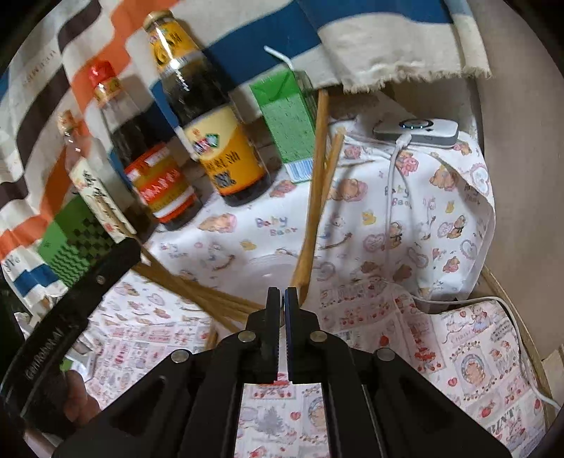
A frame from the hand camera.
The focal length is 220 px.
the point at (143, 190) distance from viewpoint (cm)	21.6
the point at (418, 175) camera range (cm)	17.1
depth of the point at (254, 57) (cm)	17.1
